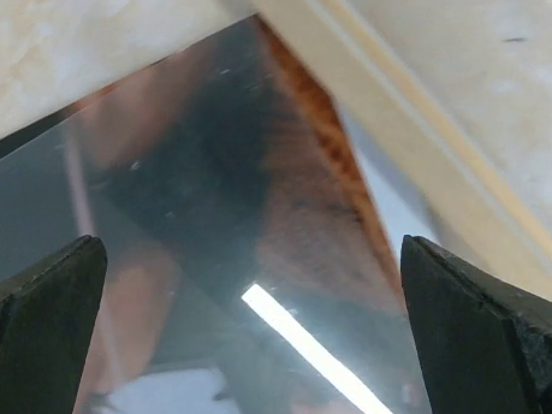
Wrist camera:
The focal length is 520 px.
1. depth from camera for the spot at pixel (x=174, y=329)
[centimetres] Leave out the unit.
22.5
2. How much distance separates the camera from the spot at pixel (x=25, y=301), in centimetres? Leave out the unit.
9.6
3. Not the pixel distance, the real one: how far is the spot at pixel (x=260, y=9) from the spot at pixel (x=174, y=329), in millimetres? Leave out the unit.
137
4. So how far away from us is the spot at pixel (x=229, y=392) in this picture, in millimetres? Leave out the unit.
224
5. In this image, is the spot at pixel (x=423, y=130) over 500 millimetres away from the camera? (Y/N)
N
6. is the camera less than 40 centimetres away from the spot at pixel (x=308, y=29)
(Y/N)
Y
